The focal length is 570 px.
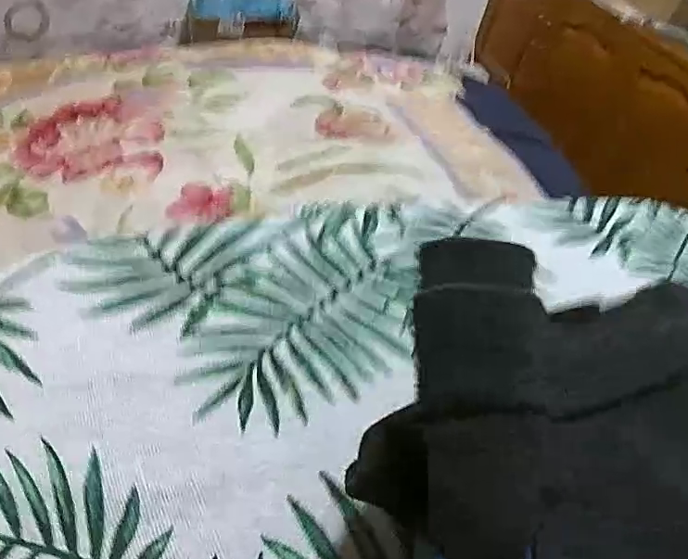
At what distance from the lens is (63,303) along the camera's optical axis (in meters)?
0.192

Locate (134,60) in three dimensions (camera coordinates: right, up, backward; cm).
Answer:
(-43.9, 44.6, -104.6)

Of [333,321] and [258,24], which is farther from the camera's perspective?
[258,24]

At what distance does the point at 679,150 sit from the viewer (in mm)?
1180

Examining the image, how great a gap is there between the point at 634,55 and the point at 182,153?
1146mm

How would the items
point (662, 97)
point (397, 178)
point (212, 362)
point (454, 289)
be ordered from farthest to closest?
point (662, 97), point (397, 178), point (212, 362), point (454, 289)

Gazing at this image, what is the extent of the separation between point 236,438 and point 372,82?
3.468ft

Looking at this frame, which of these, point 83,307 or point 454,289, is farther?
point 83,307

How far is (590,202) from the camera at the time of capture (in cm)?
29.9

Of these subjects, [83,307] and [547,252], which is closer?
[83,307]

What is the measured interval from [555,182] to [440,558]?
0.941 metres

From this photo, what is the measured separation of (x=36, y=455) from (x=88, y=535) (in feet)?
0.102

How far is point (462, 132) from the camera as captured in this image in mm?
1017

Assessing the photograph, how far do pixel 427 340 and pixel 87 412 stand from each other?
11.1 cm

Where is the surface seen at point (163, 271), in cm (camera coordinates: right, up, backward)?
(-6.9, 0.5, -21.0)

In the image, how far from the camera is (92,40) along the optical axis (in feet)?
5.015

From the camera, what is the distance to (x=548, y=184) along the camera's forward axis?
3.046 feet

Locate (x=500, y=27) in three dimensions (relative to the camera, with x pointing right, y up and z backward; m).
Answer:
(0.477, 0.884, -1.787)

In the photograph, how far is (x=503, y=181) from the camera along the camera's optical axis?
900 mm

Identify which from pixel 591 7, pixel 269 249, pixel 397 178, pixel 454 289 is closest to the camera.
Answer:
pixel 454 289

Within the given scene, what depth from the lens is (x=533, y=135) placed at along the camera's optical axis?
1089 mm

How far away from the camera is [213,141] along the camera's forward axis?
0.846 meters

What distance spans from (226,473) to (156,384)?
0.039 meters
